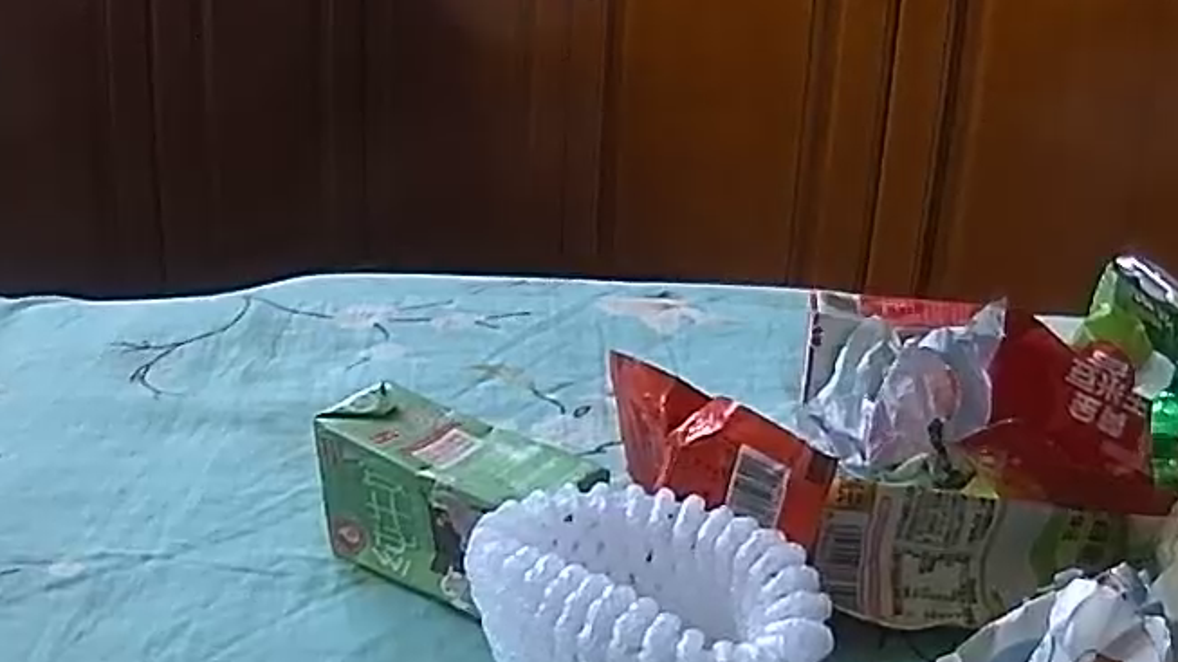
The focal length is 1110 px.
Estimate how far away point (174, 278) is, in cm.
152.7
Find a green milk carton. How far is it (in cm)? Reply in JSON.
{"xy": [415, 473], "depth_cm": 33.9}
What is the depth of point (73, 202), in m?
1.366
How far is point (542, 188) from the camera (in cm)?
146.1
